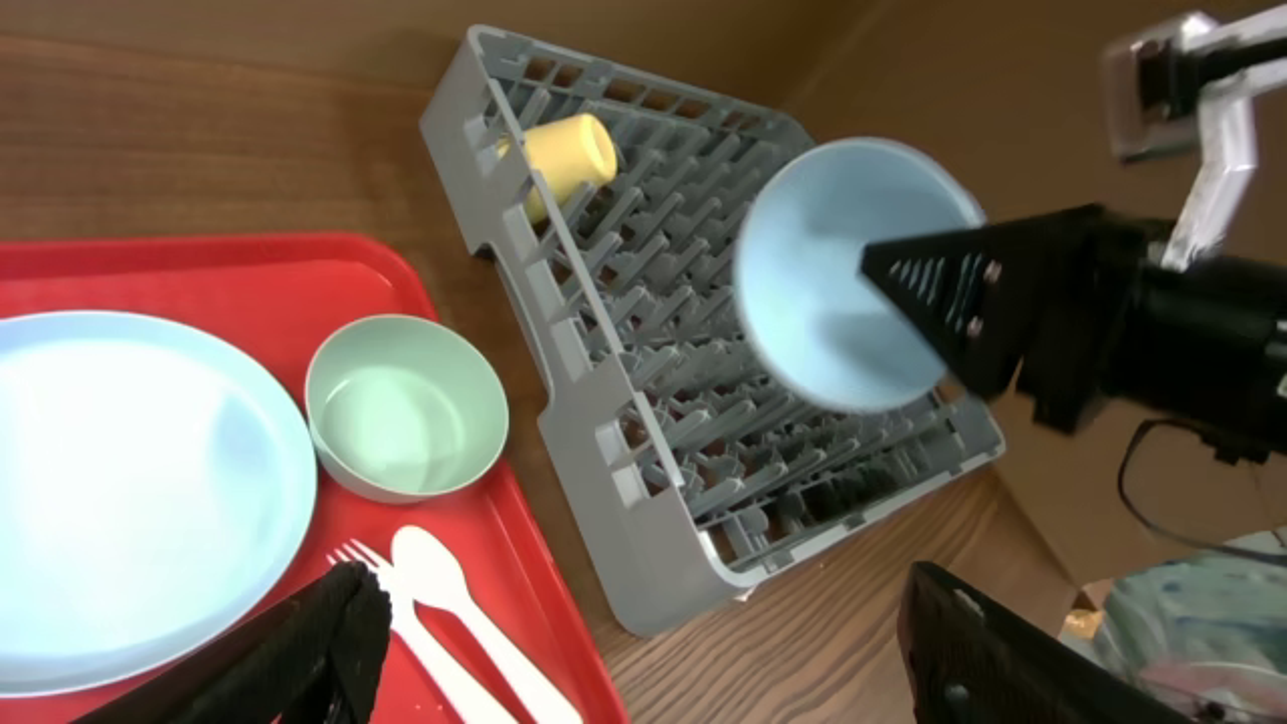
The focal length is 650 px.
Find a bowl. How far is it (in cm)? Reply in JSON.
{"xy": [405, 393], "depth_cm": 43.1}
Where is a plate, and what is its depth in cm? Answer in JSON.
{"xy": [157, 469], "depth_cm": 33.0}
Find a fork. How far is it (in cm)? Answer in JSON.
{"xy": [413, 634], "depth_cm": 35.4}
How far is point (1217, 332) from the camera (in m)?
0.200
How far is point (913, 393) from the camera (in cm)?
26.9
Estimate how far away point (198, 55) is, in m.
0.483
